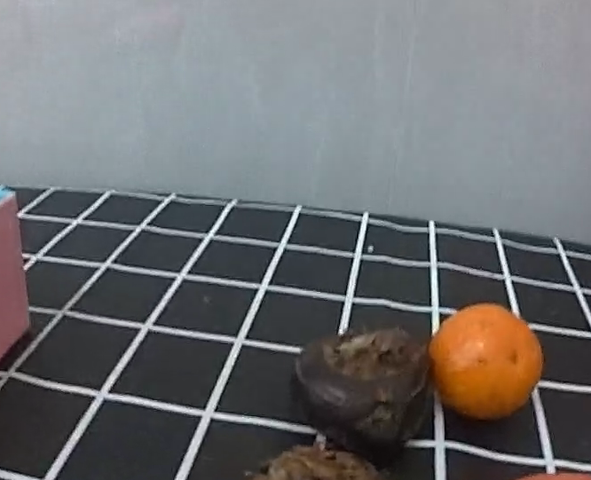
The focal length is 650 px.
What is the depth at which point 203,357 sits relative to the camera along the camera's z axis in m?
0.24

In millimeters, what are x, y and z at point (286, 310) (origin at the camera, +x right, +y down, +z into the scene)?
(-4, 30, 279)

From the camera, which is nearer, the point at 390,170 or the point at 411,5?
the point at 411,5

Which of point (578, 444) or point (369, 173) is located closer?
point (578, 444)

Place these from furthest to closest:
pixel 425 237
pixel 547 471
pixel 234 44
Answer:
pixel 234 44 → pixel 425 237 → pixel 547 471

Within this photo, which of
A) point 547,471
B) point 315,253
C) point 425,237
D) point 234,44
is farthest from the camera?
point 234,44

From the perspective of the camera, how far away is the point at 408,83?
15.27 inches

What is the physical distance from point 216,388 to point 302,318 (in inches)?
2.36

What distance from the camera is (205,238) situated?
34.0 centimetres

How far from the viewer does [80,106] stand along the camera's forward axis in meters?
0.42

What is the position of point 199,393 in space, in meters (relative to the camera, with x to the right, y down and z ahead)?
(-0.033, 0.052, 0.222)

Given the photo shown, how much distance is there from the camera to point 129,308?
272 mm

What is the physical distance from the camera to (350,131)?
404 mm

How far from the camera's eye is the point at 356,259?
32.9 centimetres

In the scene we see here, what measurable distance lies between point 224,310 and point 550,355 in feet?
0.45

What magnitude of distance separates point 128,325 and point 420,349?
120 millimetres

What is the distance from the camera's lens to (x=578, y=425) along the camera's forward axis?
0.712ft

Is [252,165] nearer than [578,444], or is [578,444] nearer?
[578,444]

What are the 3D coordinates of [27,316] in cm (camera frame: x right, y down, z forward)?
(-10.7, 2.7, 24.7)

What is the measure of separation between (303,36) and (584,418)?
10.63 inches

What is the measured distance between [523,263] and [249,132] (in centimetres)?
18.4

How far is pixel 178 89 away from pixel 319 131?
0.09 metres

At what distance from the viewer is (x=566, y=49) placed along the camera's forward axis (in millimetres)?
365
